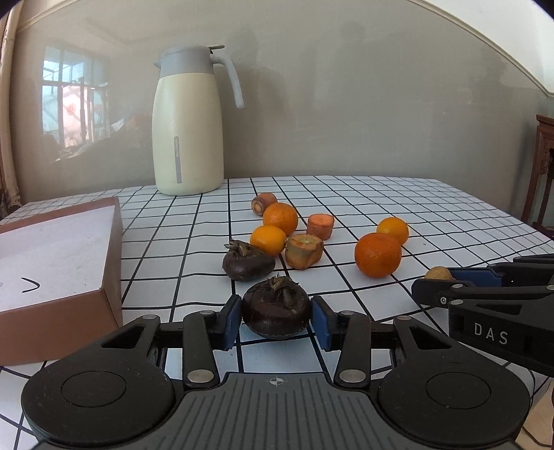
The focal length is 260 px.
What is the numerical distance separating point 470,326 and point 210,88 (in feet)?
1.529

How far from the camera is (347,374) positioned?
0.063 m

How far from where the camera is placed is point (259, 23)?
1.392 ft

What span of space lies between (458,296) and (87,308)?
218mm

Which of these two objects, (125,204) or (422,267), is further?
(125,204)

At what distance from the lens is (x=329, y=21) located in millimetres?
439

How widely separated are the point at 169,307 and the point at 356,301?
143 millimetres

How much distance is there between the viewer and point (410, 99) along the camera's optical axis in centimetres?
55.0

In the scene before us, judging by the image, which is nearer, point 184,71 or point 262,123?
point 184,71

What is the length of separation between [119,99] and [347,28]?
0.558 metres

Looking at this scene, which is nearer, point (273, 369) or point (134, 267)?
point (273, 369)

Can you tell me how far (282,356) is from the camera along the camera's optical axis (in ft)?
0.476

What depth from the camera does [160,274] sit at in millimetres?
219

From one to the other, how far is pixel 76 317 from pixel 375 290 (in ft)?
0.723

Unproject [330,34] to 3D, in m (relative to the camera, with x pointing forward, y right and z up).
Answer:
(0.456, 0.125, 0.479)

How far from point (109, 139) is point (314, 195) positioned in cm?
47.8

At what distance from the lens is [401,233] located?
256mm

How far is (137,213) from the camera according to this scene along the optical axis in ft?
1.174

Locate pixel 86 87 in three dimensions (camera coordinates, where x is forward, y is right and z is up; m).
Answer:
(0.404, -0.448, 0.359)

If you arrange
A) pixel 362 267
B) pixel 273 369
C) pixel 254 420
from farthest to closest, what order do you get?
pixel 362 267
pixel 273 369
pixel 254 420

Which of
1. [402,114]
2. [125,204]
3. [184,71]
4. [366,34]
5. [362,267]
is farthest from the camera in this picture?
[402,114]

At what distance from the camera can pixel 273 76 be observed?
0.487 meters

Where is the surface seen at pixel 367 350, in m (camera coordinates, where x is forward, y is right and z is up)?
(0.073, 0.029, -0.035)
